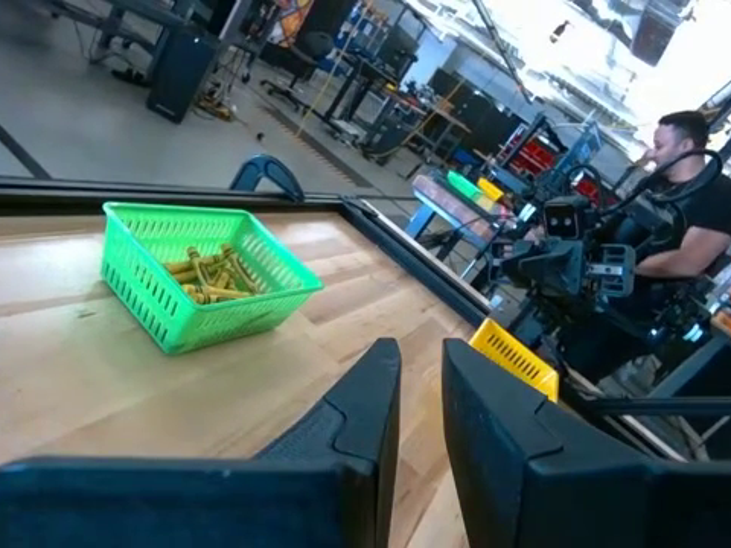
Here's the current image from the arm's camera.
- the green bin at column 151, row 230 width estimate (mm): 165
